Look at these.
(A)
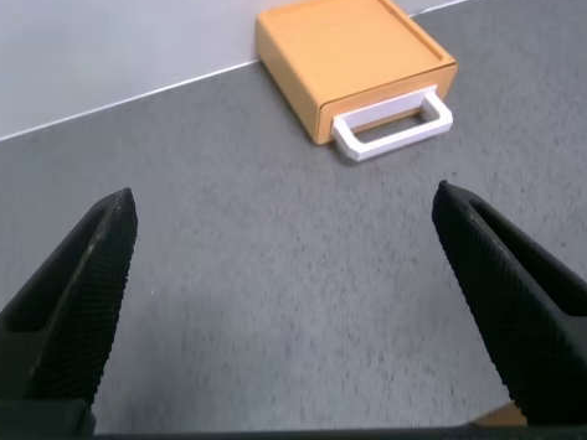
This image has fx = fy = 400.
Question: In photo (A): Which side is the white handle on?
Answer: right

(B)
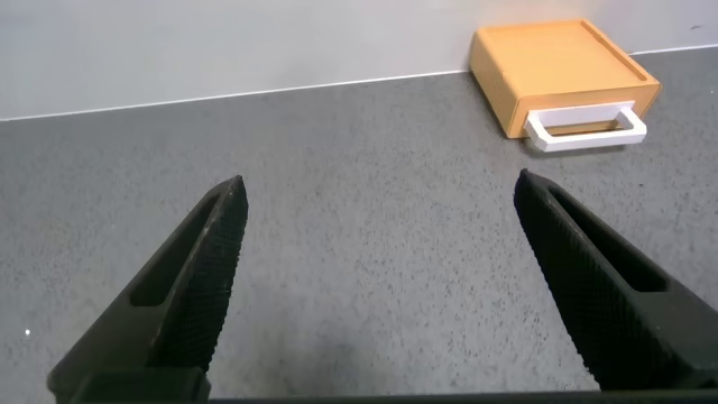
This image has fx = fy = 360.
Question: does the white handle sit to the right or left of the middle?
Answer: right

